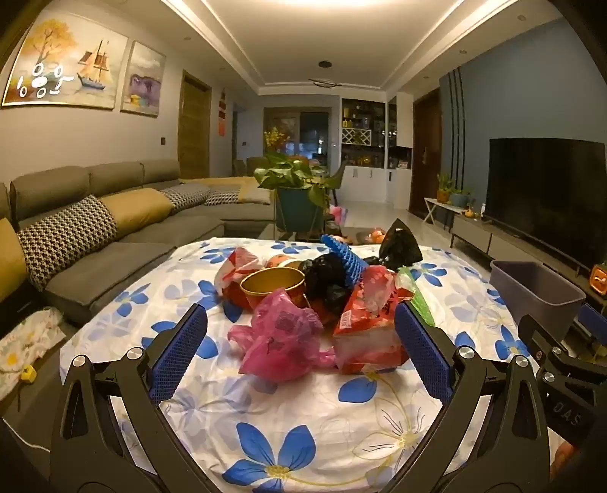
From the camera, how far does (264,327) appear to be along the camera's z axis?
221 mm

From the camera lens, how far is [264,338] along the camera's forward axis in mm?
208

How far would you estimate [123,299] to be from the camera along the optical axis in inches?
12.07

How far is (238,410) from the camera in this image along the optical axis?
18.1 cm

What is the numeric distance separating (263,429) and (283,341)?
95 mm

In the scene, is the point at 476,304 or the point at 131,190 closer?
the point at 476,304

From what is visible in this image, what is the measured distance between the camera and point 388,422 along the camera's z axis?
0.168 m

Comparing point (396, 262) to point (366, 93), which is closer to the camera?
point (396, 262)

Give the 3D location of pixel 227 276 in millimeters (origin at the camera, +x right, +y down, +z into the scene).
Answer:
(-109, 49, 325)

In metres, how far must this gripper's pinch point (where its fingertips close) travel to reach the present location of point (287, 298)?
0.093

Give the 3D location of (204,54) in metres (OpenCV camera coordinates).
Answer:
(-1.324, -2.566, 2.155)

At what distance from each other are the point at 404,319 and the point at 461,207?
2902mm

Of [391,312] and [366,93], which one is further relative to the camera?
[366,93]

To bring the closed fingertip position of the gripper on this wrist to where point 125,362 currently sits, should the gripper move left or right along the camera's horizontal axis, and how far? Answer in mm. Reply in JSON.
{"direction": "left", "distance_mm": 61}

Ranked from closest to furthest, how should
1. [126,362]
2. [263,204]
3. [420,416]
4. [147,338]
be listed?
[126,362], [420,416], [147,338], [263,204]

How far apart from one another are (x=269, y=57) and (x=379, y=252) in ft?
12.905

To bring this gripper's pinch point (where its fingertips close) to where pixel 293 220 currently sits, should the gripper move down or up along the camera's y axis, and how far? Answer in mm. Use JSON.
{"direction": "up", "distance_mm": 111}

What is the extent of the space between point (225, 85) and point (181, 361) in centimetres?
467.4

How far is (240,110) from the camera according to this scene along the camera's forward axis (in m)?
4.448

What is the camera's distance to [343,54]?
2.701 meters

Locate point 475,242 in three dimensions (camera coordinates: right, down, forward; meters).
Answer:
(1.647, 0.003, 1.749)

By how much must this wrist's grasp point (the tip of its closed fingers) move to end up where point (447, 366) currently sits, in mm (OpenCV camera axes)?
(50, 8, -72)

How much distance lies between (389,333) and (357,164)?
5129 millimetres

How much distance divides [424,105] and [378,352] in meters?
4.614

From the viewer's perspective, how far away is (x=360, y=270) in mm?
299

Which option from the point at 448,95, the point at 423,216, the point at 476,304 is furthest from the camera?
the point at 423,216

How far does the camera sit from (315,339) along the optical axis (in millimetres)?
221
